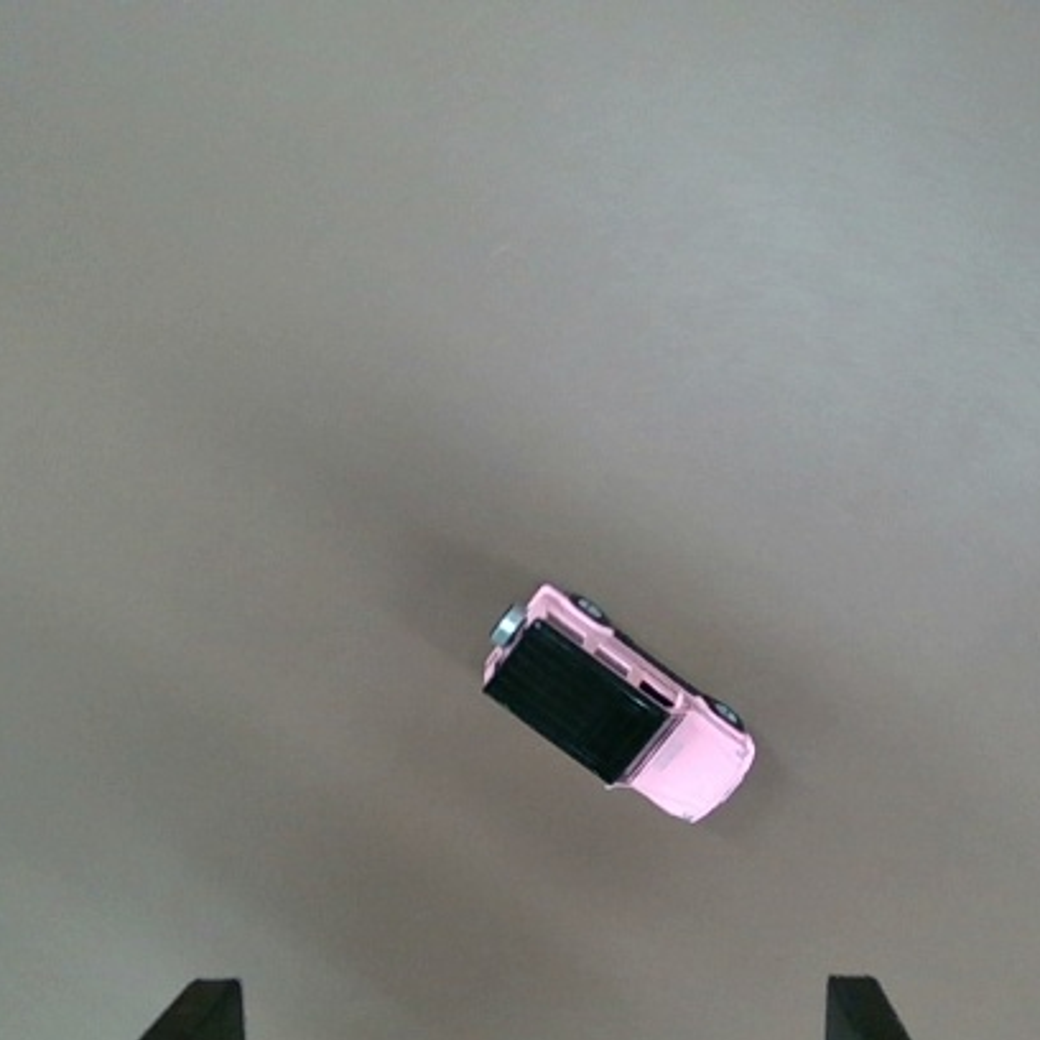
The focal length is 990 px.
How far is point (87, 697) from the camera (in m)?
0.494
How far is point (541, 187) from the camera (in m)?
0.418
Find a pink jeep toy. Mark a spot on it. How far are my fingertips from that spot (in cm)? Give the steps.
Where the fingertips would meet: pixel (537, 996), depth ≈ 16.4 cm
Pink jeep toy: pixel (559, 669), depth ≈ 41.4 cm
Forward = object depth - fingertip depth = 41.4 - 16.4 = 25.0 cm
Right of the fingertips ≈ -0.6 cm
Down from the fingertips ≈ -4.3 cm
Straight-line distance = √(forward² + right² + down²) = √(25.0² + (-0.6)² + (-4.3)²) = 25.4 cm
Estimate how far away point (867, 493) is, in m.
0.435
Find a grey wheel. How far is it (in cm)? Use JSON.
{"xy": [516, 613], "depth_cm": 43.9}
